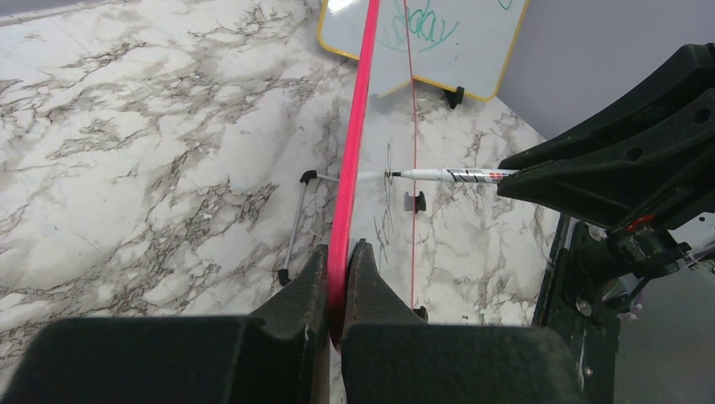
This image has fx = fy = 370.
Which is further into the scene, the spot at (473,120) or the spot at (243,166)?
the spot at (473,120)
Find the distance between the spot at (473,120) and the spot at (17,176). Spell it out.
six hundred fifty-seven millimetres
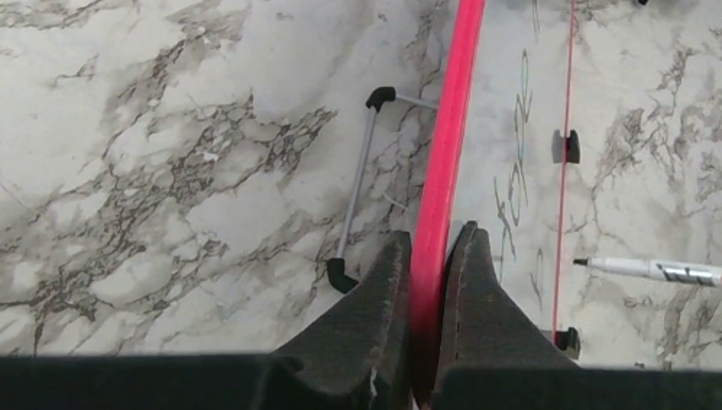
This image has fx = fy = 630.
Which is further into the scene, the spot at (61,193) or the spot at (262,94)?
the spot at (262,94)
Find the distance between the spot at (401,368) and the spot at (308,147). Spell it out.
three hundred forty-nine millimetres
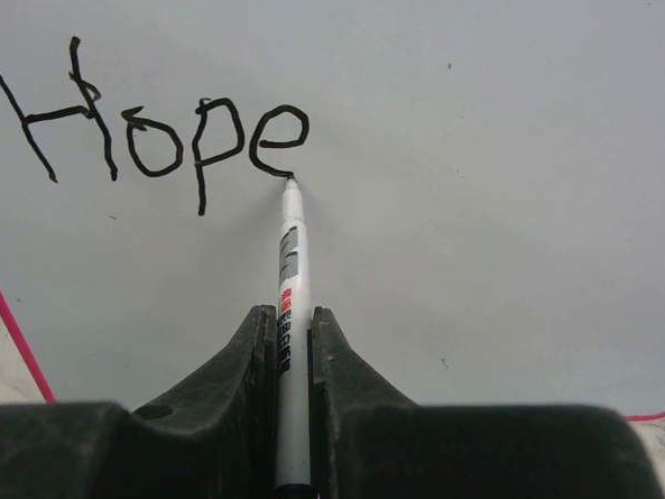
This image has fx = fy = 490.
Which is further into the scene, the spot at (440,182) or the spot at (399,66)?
the spot at (440,182)
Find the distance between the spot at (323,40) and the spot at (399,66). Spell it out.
thirty millimetres
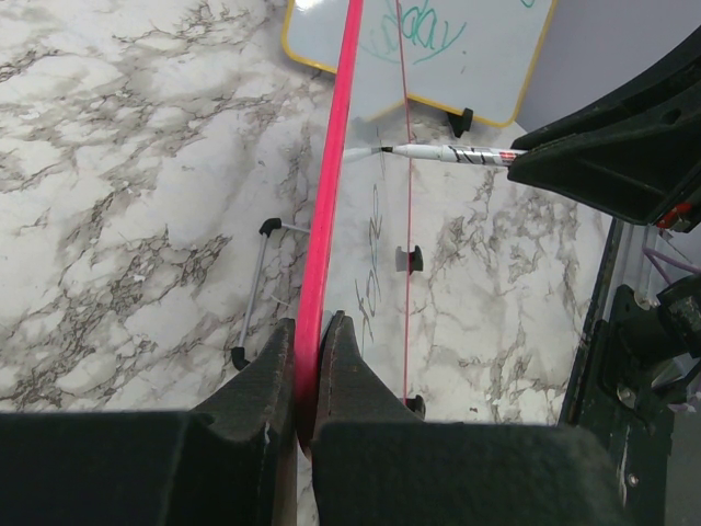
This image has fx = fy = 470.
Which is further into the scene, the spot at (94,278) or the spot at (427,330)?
the spot at (427,330)
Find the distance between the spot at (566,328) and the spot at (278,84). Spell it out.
four hundred fifty-nine millimetres
